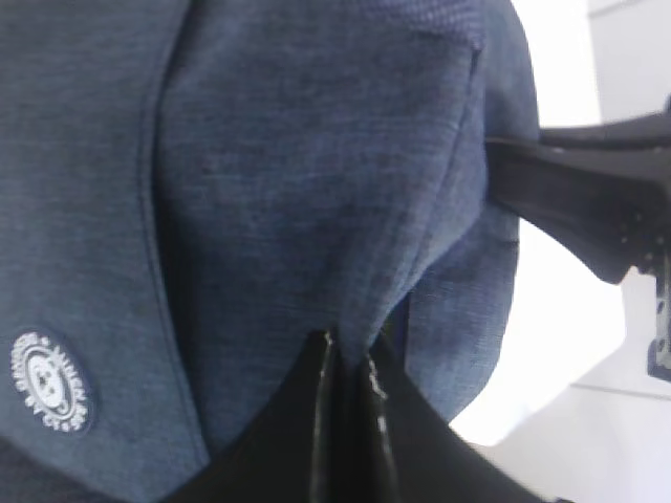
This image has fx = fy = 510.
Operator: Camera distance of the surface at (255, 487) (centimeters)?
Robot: Around 6.3cm
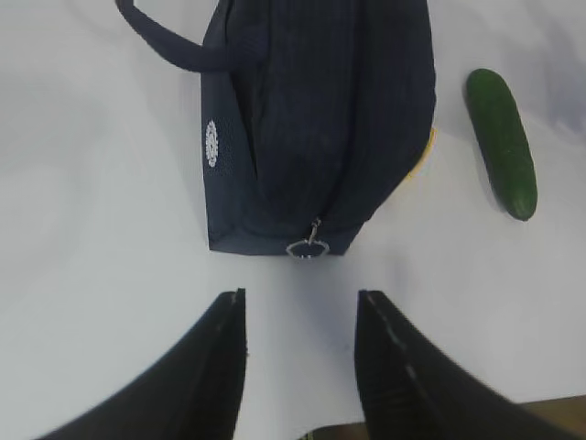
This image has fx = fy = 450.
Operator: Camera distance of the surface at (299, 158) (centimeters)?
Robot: Around 23.5cm
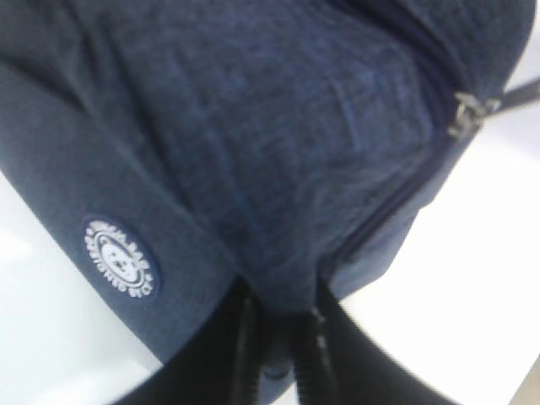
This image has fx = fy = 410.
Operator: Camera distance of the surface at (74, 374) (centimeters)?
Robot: Around 21.0cm
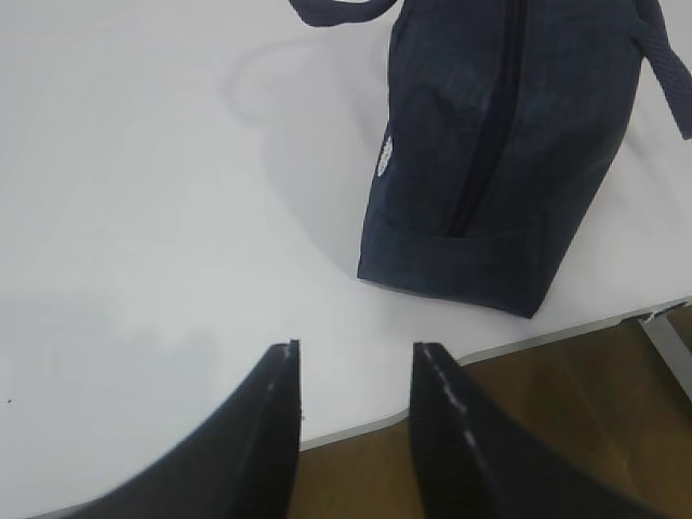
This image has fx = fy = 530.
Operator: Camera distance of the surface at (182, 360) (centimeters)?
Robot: Around 35.5cm
